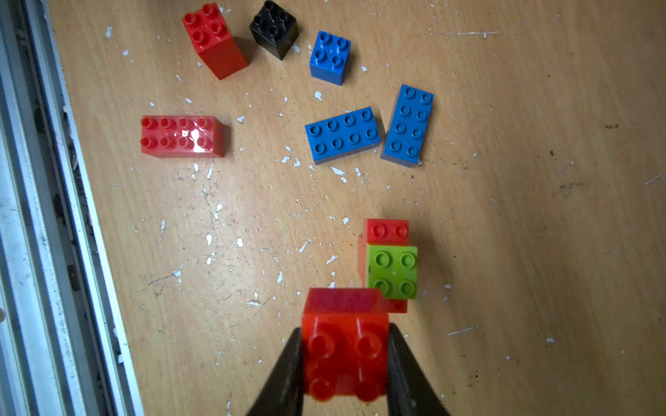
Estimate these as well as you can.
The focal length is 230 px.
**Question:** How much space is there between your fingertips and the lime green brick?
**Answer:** 0.064 metres

